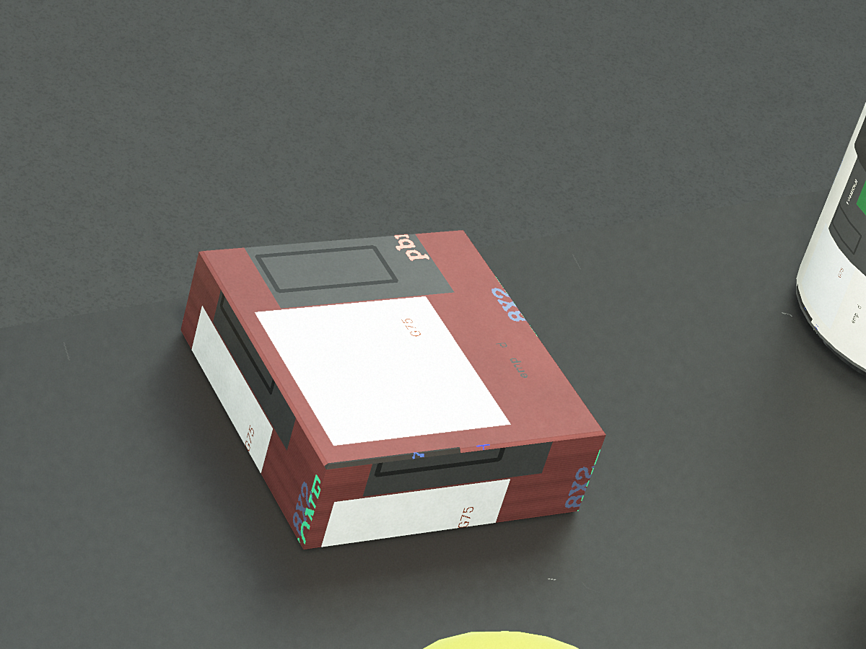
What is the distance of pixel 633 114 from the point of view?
2272mm

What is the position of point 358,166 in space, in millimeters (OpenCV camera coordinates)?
(-59, -124, 2108)

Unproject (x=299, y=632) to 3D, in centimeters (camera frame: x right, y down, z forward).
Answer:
(-3.0, 7.0, 60.7)

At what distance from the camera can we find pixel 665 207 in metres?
2.169

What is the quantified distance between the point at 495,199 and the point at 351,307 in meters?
1.460

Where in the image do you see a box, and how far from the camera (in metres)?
(387, 386), 0.642 metres

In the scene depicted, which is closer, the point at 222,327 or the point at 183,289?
the point at 222,327

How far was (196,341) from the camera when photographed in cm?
67.4

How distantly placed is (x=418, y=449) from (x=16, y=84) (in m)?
1.509

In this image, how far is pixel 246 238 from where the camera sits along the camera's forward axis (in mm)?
1997

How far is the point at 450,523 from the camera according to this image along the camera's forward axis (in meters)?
0.646

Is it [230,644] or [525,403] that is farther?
[525,403]

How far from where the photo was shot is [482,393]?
0.649 meters

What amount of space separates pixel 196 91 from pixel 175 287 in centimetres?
26.3

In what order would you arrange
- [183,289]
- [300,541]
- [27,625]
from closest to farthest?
1. [27,625]
2. [300,541]
3. [183,289]

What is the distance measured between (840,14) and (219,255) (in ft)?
6.257

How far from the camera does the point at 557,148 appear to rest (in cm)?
219.9

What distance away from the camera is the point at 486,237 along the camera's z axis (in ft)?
6.803
